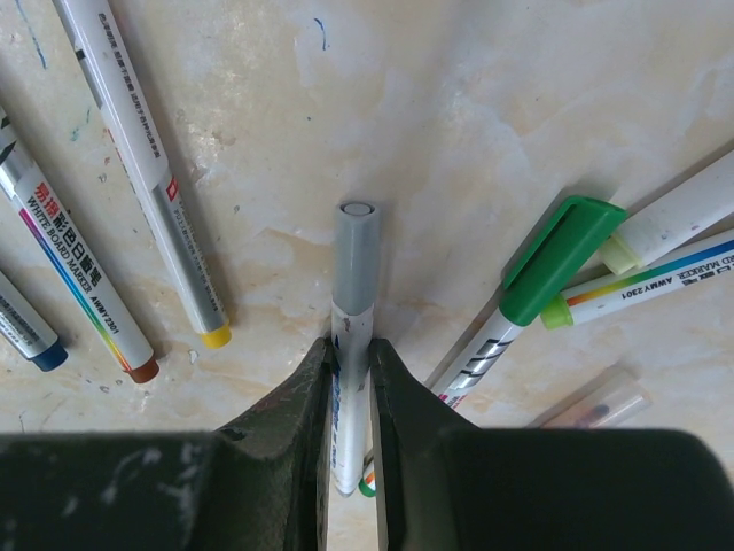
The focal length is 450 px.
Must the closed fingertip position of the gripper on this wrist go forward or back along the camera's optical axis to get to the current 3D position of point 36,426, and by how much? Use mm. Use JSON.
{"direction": "forward", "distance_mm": 24}

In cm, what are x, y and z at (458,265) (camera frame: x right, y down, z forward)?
(2.7, -0.4, 13.3)

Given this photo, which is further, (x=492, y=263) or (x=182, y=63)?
(x=492, y=263)

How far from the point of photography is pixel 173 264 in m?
0.12

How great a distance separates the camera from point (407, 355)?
0.501 feet

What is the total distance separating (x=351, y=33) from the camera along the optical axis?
0.10 meters

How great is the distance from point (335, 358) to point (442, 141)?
0.07 metres

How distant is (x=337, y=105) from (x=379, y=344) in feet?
0.22

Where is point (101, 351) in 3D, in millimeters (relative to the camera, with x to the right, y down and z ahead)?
(-91, 25, 152)

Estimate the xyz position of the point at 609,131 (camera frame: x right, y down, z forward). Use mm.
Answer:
(61, -37, 112)

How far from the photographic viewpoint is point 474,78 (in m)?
0.11

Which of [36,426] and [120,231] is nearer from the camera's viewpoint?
[120,231]

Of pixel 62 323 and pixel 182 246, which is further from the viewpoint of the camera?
pixel 62 323

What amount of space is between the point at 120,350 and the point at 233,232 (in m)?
0.05

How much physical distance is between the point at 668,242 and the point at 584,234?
2.2 cm

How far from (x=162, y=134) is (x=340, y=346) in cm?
7.6

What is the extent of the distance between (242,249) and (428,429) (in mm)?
81

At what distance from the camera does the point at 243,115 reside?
0.361 feet

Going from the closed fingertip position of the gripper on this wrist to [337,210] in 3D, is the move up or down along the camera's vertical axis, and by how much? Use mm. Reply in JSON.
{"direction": "up", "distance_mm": 38}

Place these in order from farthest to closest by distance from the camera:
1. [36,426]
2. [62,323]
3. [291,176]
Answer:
1. [36,426]
2. [62,323]
3. [291,176]

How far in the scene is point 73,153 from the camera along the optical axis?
11.5 centimetres

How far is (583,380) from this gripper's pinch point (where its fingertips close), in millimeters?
83

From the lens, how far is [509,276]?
0.13m

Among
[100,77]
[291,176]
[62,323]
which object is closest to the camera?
[100,77]

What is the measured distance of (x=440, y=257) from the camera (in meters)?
0.13

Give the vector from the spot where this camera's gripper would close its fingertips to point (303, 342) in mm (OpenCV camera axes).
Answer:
(-17, 1, 0)

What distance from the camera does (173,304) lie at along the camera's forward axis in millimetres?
141
